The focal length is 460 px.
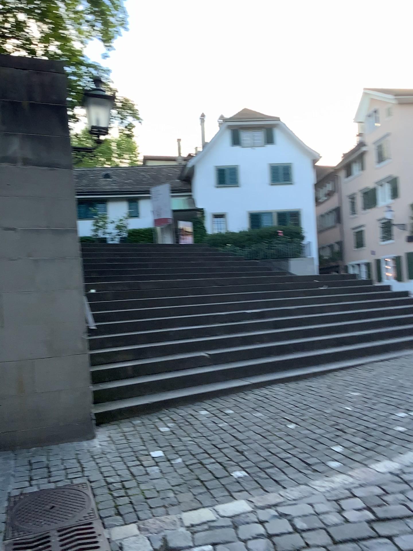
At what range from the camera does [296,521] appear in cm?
254

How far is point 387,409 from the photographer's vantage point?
4.22m

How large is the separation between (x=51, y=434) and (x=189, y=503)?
5.51 ft

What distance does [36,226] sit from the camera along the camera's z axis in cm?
412

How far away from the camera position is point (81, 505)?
283 centimetres

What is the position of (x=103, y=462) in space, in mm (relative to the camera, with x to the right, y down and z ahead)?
(-780, 1471, 3482)

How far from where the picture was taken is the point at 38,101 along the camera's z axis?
4.22 m

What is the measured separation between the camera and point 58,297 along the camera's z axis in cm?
412

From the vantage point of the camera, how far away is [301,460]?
3391mm

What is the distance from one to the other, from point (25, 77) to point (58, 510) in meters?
3.59

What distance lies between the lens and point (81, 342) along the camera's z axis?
13.6 feet

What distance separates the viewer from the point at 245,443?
12.3ft

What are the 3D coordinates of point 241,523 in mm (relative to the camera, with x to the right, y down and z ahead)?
(199, 1427, 2574)

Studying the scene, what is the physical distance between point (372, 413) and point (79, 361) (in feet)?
8.87

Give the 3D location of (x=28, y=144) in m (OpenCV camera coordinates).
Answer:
(-1.62, -1.14, 4.16)

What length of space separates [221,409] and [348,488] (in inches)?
72.2

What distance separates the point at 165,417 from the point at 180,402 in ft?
1.24
